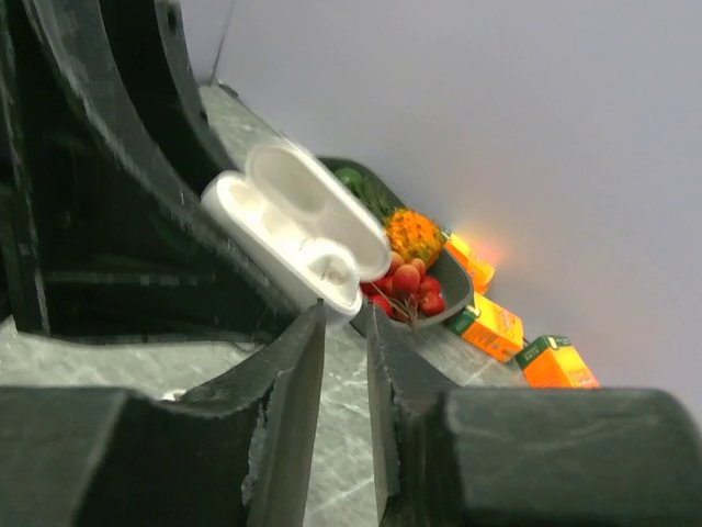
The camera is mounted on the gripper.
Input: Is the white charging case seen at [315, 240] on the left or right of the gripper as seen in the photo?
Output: Left
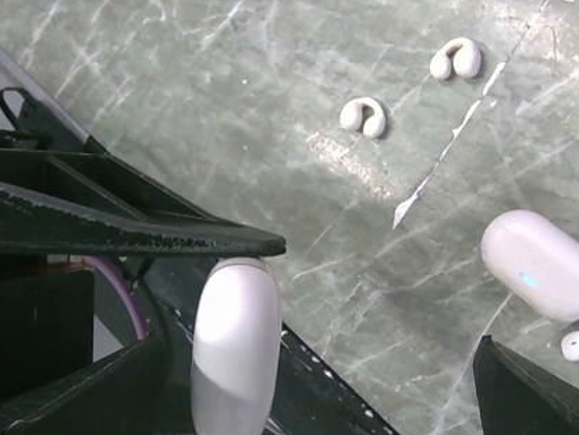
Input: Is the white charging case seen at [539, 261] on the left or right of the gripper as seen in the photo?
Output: Right
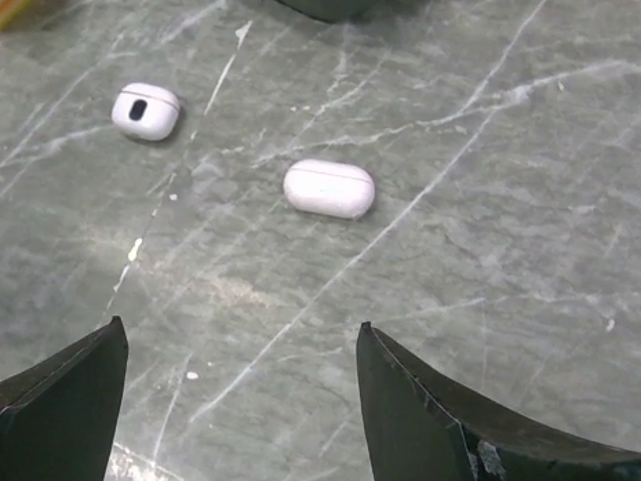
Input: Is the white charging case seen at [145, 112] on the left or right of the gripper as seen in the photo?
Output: Left
